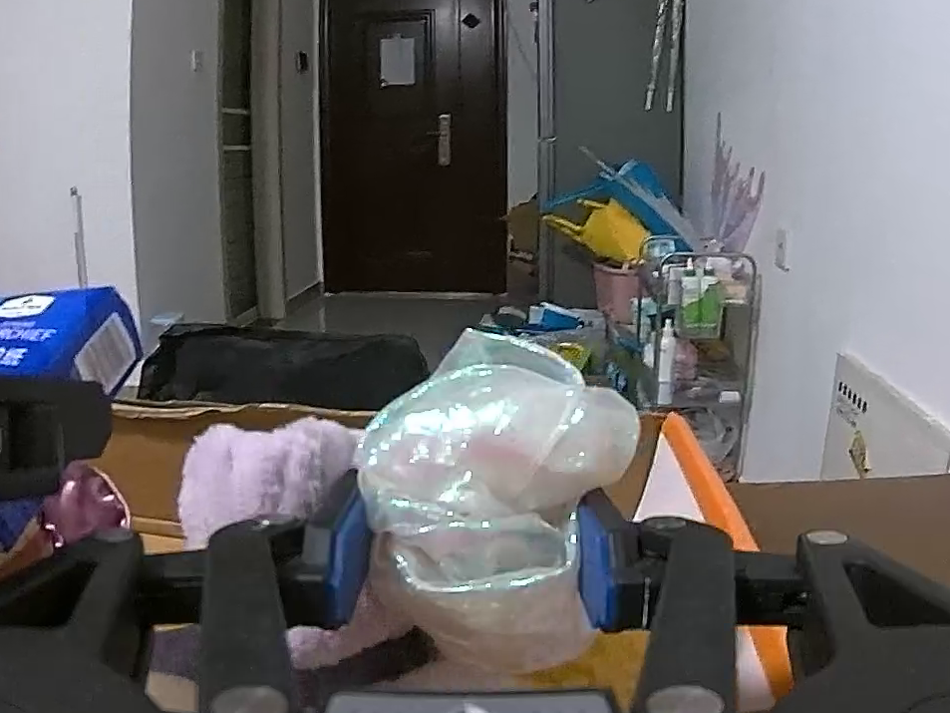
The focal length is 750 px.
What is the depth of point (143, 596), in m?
0.085
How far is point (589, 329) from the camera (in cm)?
264.4
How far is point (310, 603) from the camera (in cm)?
9.4
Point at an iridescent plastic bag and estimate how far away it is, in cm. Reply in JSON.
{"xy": [476, 469], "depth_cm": 12.5}
